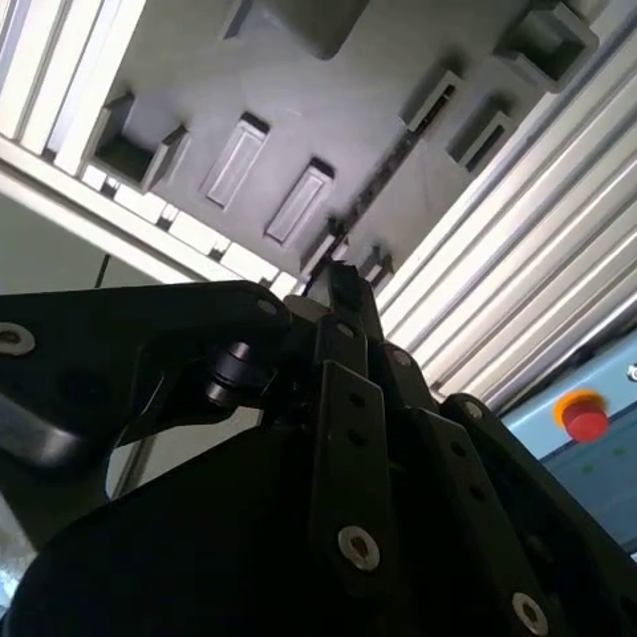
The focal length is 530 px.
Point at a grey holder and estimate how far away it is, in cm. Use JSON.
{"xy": [138, 166], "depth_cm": 30.0}
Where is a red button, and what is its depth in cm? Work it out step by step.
Pixel: (585, 421)
Edge pixels: (577, 402), (595, 439)
Size in pixels = sqrt((595 - 577)^2 + (439 - 402)^2) = 41 px
Real size: about 2.9 cm
Distance from the camera = focal length * real size / size in pixels = 530 * 2.9 / 41 = 37.5 cm
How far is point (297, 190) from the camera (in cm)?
32.0
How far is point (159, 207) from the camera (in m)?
0.341
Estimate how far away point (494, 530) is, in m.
0.076
